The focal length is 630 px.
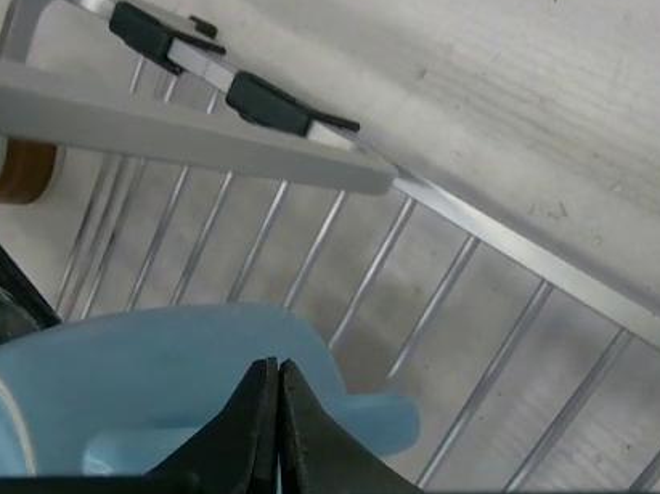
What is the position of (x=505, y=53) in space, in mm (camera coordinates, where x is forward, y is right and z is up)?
(231, 61, 68)

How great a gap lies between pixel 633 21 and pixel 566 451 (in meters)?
0.141

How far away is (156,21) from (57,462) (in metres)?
0.138

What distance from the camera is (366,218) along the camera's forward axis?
0.259 m

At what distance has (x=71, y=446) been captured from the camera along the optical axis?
14.6 centimetres

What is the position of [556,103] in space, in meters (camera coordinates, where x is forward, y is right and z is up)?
(0.221, 0.076, 0.048)

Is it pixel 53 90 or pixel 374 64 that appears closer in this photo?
pixel 53 90

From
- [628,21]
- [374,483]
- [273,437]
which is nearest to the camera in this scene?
[374,483]

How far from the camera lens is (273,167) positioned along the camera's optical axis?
0.113 metres

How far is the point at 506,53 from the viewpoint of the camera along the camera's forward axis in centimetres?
23.0

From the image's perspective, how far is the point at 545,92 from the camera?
223 millimetres

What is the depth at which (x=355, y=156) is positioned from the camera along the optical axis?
0.458 feet

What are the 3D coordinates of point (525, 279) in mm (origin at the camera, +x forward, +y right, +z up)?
(224, 68, -12)

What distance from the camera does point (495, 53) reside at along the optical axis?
232 mm

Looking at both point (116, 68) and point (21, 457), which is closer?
point (21, 457)

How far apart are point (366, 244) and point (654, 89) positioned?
0.368ft

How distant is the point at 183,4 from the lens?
321 millimetres

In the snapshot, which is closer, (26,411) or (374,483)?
(374,483)

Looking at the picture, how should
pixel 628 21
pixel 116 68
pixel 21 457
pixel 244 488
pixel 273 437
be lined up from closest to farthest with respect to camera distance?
pixel 244 488, pixel 273 437, pixel 21 457, pixel 628 21, pixel 116 68

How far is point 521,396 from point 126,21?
0.609ft

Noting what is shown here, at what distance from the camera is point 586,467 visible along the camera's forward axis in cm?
21.1

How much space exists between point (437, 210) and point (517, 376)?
88 mm

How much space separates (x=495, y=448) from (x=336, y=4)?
0.616 ft
